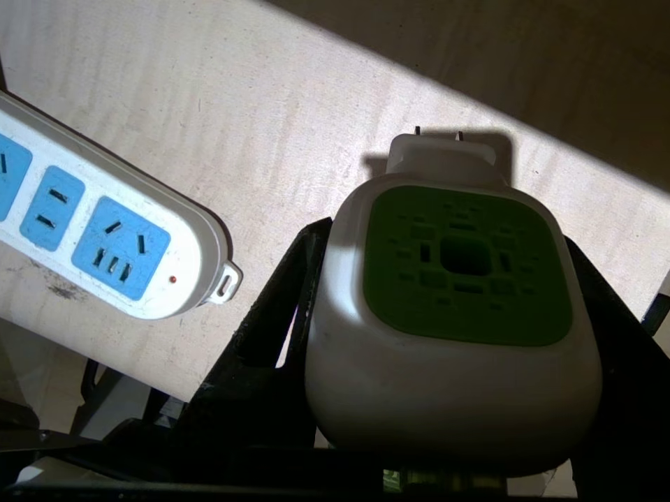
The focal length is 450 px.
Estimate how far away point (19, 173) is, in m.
0.205
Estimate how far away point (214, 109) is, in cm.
21.9
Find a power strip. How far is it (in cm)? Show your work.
Position in the image: (44, 190)
Opposite edges: (41, 263), (105, 151)
Span in pixels = sqrt((105 - 41)**2 + (263 - 151)**2) = 129 px
True span ~ 5.9 cm
Distance from the camera = focal length * true span / span in pixels = 450 * 5.9 / 129 = 20.6 cm
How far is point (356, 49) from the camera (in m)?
0.208
